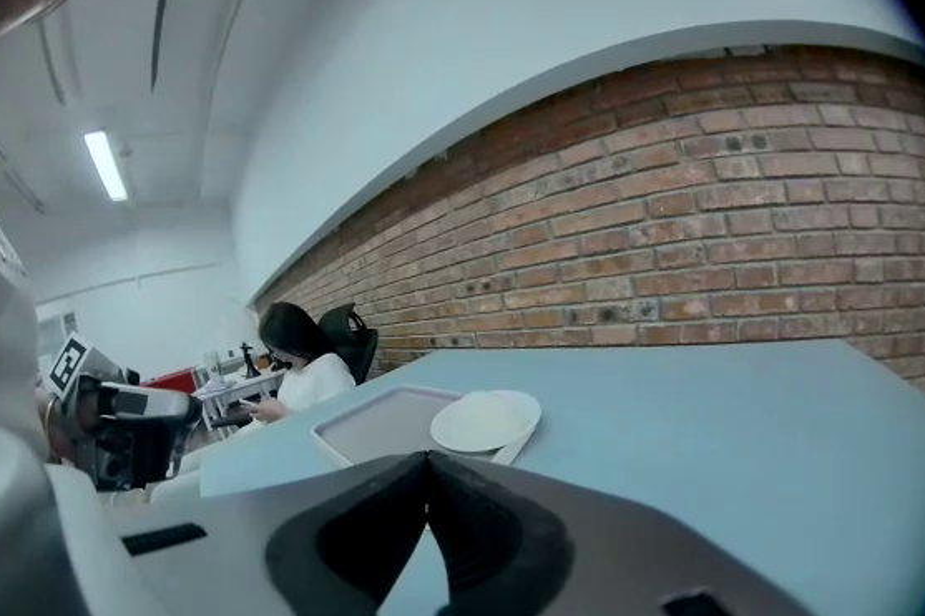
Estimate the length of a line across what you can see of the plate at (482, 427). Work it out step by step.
True span: about 16.2 cm
Opposite edges: (430, 426), (541, 415)
Span in pixels = sqrt((541 - 430)^2 + (426 - 415)^2) = 112 px
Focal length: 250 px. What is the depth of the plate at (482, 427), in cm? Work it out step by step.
Depth = focal length * true span / span in pixels = 250 * 16.2 / 112 = 36.2 cm
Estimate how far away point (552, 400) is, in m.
0.410
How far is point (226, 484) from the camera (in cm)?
30.7
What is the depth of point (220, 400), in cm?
102.1
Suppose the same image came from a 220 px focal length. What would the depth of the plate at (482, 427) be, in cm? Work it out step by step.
Depth = focal length * true span / span in pixels = 220 * 16.2 / 112 = 31.8 cm
